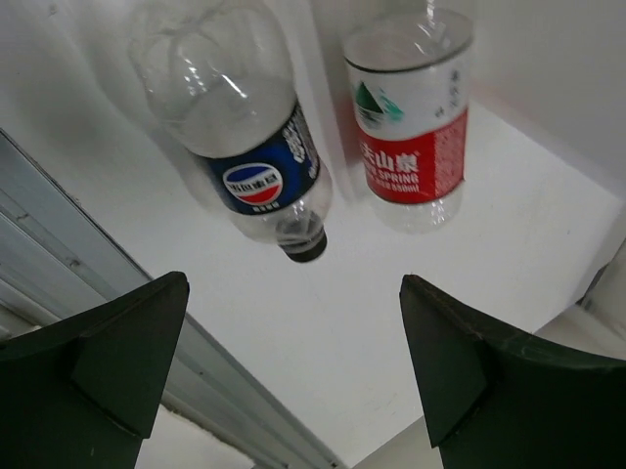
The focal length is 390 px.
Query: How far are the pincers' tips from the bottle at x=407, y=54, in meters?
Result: 0.115 m
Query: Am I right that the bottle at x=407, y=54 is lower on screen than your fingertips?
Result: no
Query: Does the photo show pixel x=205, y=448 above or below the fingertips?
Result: below
